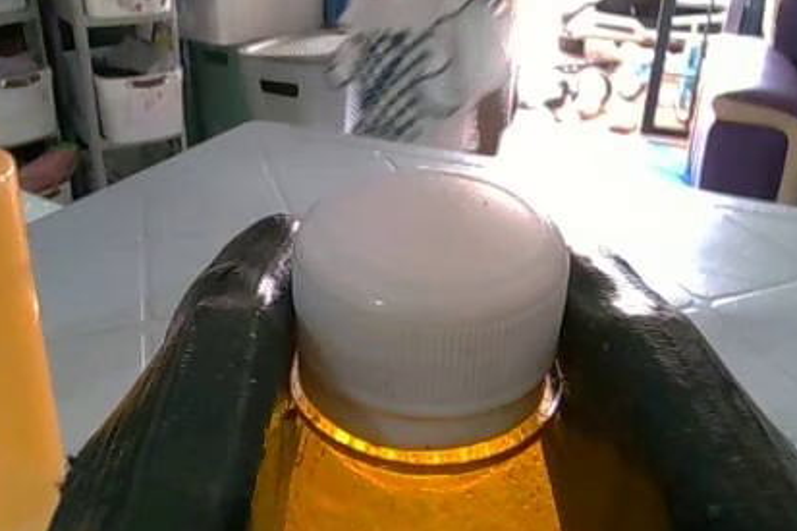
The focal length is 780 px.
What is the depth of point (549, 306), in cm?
7.5
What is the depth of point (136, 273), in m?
0.482
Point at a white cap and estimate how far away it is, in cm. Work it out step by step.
Pixel: (431, 277)
Opposite edges: (298, 310), (562, 310)
Apparent span = 562 - 298 = 264 px
True span ≈ 2.6 cm
Distance from the camera = focal length × true span / apparent span = 780 × 2.6 / 264 = 7.7 cm
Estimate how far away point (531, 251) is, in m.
0.078
